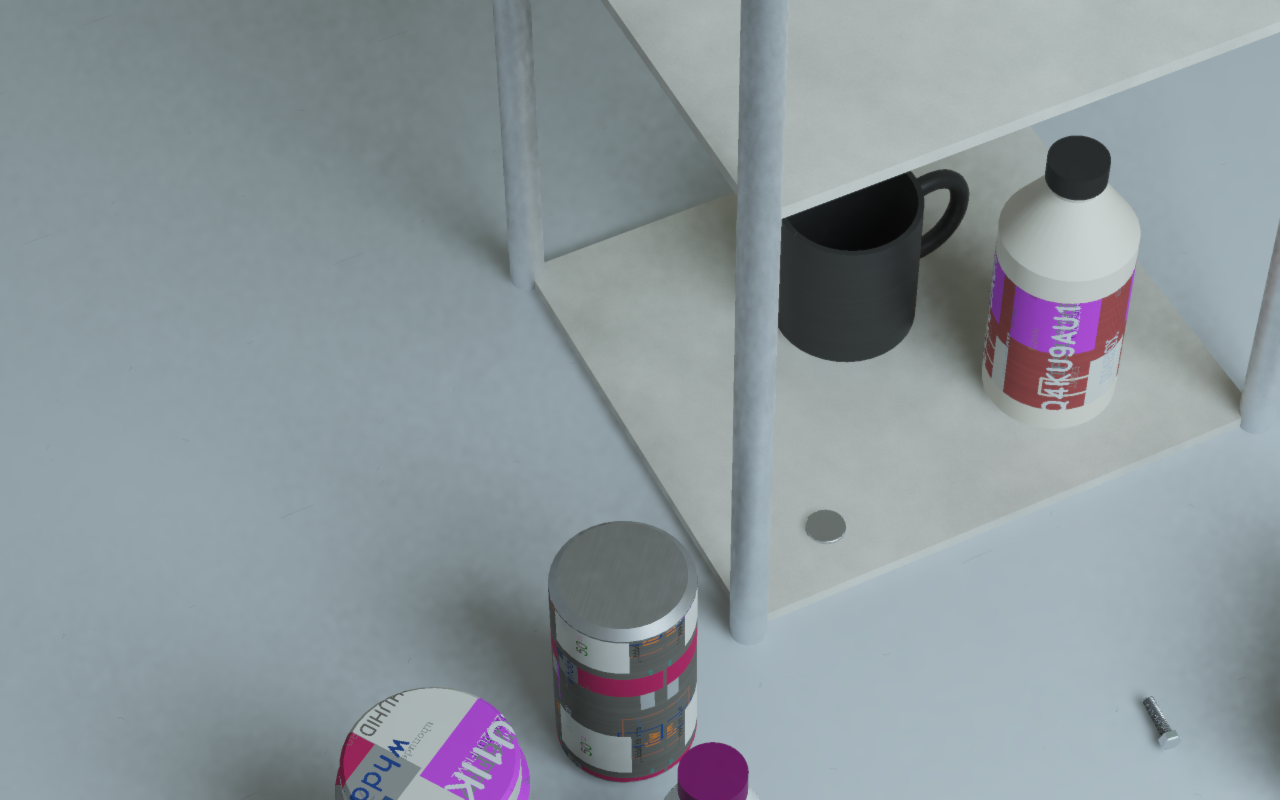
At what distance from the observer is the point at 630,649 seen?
1.38m

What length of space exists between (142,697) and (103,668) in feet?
0.09

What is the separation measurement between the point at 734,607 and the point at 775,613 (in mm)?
33

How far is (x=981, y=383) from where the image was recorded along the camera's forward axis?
5.268ft

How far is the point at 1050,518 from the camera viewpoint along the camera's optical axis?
1.56 m

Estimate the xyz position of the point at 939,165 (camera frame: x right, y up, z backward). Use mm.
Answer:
(161, 126, -1702)

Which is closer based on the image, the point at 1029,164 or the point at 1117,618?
the point at 1117,618

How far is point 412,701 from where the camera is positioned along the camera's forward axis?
1.34 m

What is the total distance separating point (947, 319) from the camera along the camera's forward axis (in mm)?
1633

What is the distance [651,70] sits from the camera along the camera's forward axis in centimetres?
135.2

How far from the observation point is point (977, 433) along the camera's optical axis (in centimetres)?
158.5

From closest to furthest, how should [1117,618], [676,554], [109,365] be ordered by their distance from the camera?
[676,554], [1117,618], [109,365]

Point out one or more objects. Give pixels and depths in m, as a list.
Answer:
- bolt [1161,724]: 1.474 m
- can [624,650]: 1.377 m

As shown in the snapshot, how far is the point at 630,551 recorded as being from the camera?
1398 mm

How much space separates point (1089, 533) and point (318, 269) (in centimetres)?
42.9

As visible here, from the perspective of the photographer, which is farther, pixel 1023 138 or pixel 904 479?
pixel 1023 138

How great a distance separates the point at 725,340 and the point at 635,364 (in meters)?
0.05

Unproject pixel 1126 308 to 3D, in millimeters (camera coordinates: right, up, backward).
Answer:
(238, 45, -1544)
